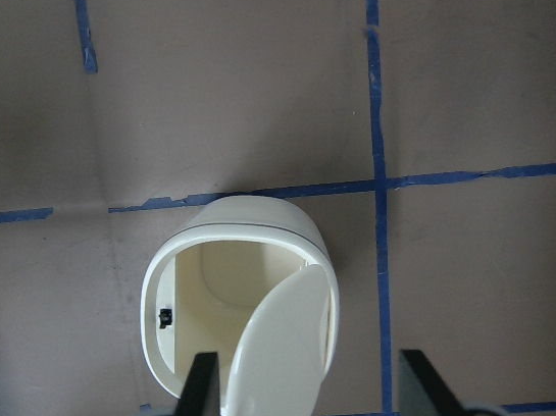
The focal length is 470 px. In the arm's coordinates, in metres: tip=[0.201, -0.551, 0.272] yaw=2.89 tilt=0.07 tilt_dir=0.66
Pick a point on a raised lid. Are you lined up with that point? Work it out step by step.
Raised lid: pixel (280, 359)
Going straight down, the gripper lands at: (301, 266)
Offset right in the picture ≈ -0.013 m
Offset up in the picture ≈ -0.041 m
Picture right, in the arm's axes = (cos(yaw), sin(yaw)) = (cos(2.89), sin(2.89)) = (-0.969, 0.249)
Picture up, in the arm's axes = (-sin(yaw), cos(yaw)) = (-0.249, -0.969)
Move = offset right × picture right + offset up × picture up = -0.013 × (-0.969, 0.249) + (-0.041) × (-0.249, -0.969) = (0.023, 0.036) m
Target = tip + move = (0.201, -0.551) + (0.023, 0.036) = (0.224, -0.515) m
Distance to move = √(0.023² + 0.036²) = 0.043 m
Lined up (within 0.02 m)? 0.043 ≥ 0.02, so no
